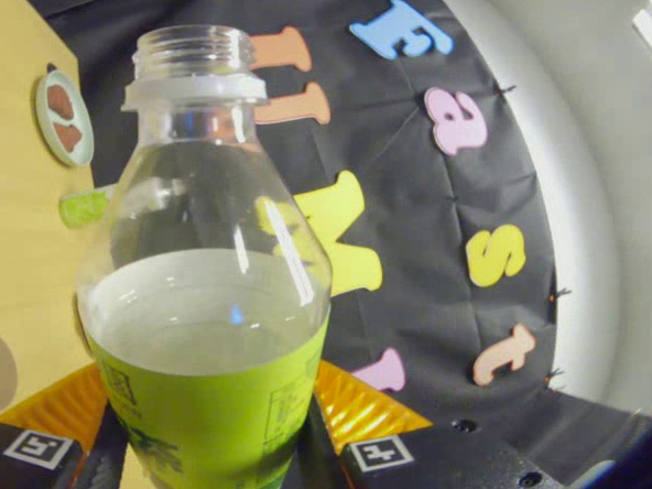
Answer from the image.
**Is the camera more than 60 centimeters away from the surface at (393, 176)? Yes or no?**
Yes.

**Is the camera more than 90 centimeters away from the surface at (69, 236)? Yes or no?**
No.

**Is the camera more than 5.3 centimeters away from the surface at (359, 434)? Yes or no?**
Yes.

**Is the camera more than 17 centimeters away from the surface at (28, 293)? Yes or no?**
Yes.

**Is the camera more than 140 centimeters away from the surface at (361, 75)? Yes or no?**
No.

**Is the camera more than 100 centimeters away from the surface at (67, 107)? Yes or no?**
No.

